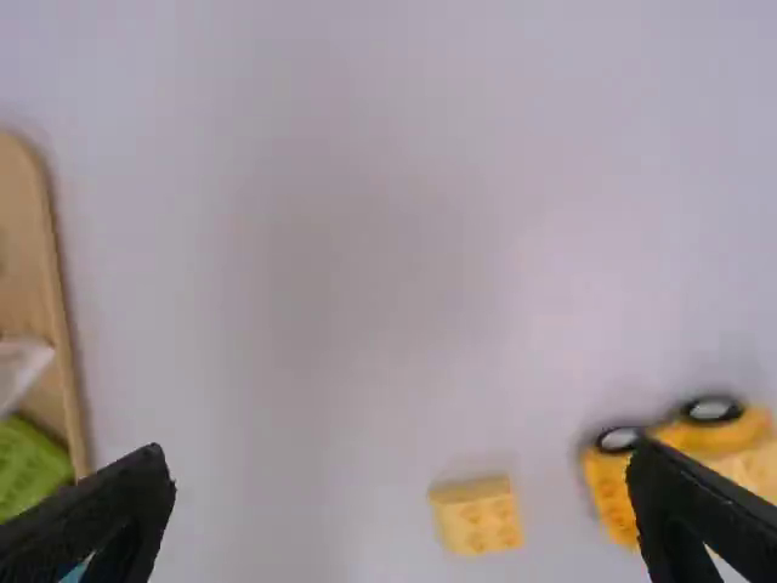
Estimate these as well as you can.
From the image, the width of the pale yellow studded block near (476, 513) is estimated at 0.04 meters.
